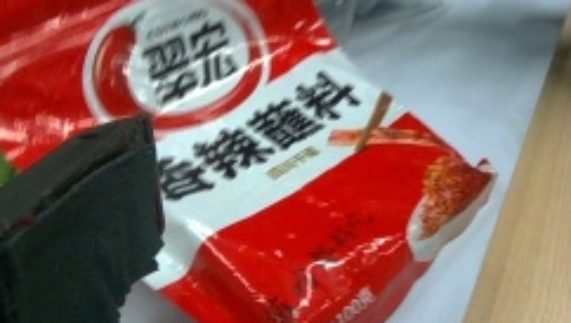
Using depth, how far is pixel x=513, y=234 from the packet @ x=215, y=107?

15.2 centimeters

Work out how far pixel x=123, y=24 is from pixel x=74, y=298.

18.4 centimeters

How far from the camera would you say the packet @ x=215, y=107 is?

23.7 centimeters

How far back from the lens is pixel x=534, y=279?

21.5 centimeters

